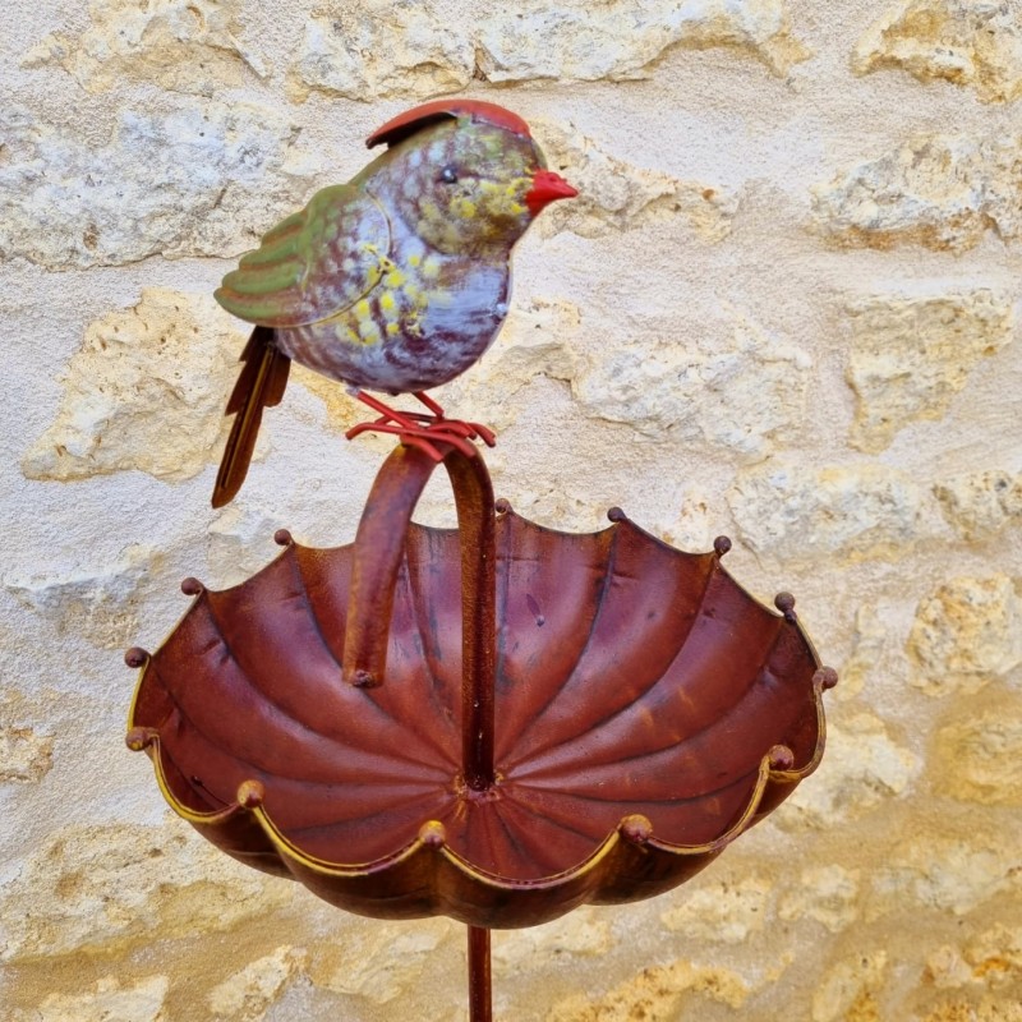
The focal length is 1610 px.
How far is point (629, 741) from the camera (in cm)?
74.7
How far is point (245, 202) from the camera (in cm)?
81.7
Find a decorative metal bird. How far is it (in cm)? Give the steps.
Pixel: (390, 272)
Edges: (213, 506), (524, 123)
Apparent span = √((524 - 213)² + (506 - 123)²) = 493 px
Physical span ≈ 18.0 cm
Distance = focal length × physical span / apparent span = 1610 × 18.0 / 493 = 58.8 cm
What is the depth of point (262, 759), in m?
0.718
